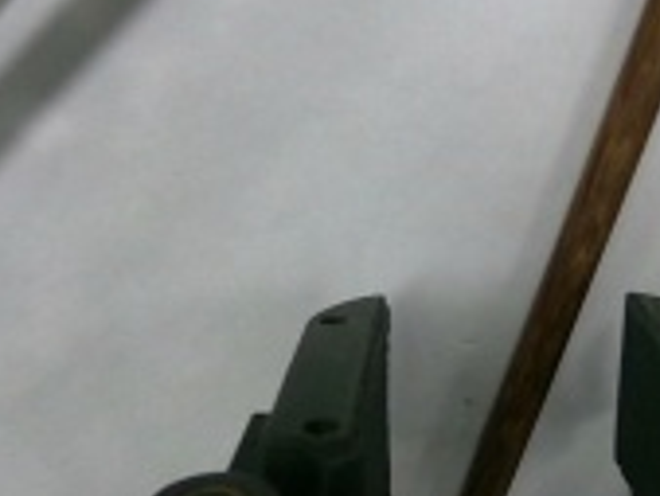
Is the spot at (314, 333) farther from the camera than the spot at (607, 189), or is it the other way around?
Of the spot at (314, 333) and the spot at (607, 189), the camera is farther from the spot at (607, 189).
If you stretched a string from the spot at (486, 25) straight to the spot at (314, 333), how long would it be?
The distance of the spot at (486, 25) from the spot at (314, 333) is about 4.9 cm.
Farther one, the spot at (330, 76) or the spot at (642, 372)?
Seen from the camera, of the spot at (330, 76) and the spot at (642, 372) the further one is the spot at (330, 76).
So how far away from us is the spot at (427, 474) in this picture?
The depth of the spot at (427, 474) is 11.3 cm.
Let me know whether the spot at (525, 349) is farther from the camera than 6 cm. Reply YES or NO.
YES
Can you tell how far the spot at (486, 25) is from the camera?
Seen from the camera, the spot at (486, 25) lies at a depth of 11.0 cm.
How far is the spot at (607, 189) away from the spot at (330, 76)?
As the crow flies, the spot at (607, 189) to the spot at (330, 76) is 3.9 cm.
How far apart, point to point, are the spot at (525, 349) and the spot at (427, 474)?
Measured in 3D, the distance from the spot at (525, 349) to the spot at (427, 474) is 2.2 cm.
